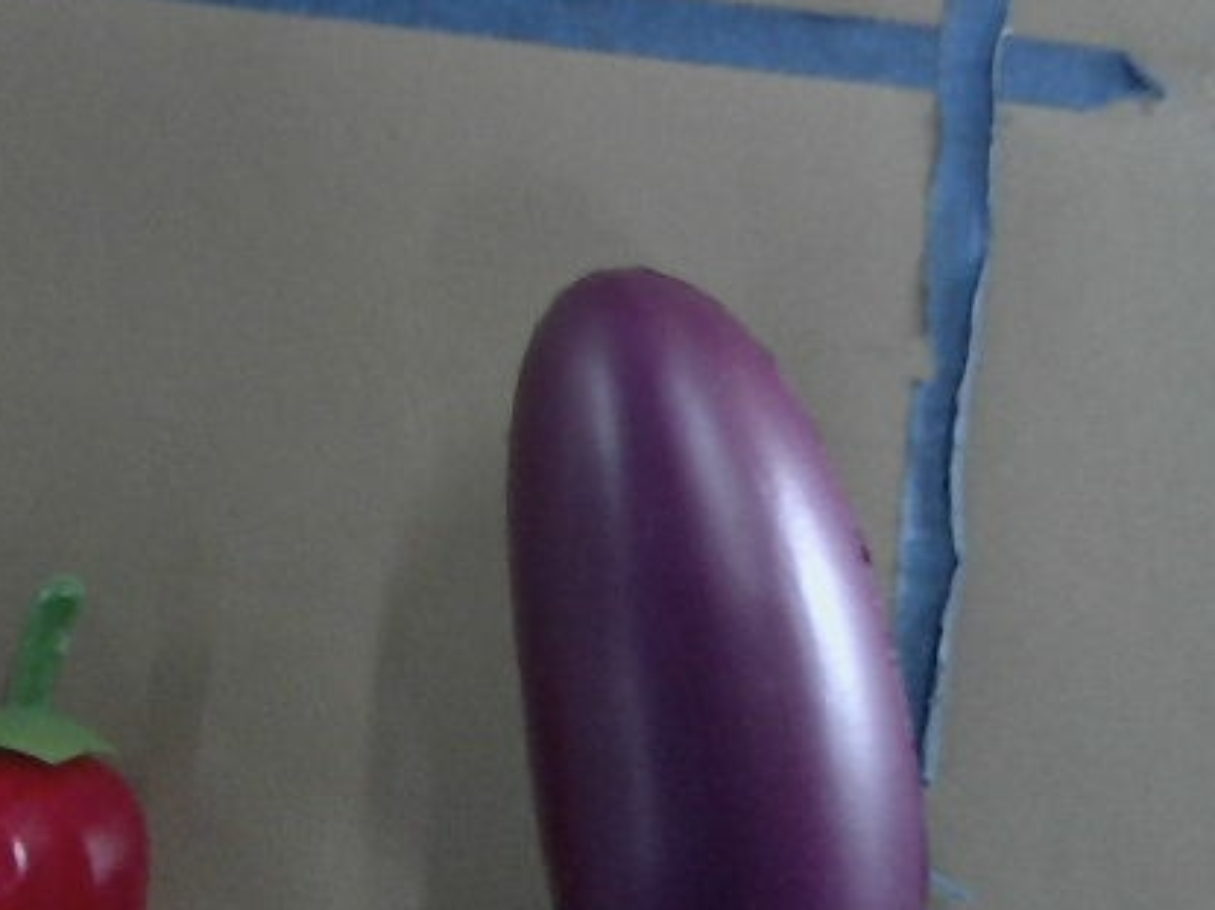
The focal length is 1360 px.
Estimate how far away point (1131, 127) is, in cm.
20.2
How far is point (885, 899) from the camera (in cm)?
12.7
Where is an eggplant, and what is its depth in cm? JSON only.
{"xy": [718, 732], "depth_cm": 12.9}
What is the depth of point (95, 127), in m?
0.194
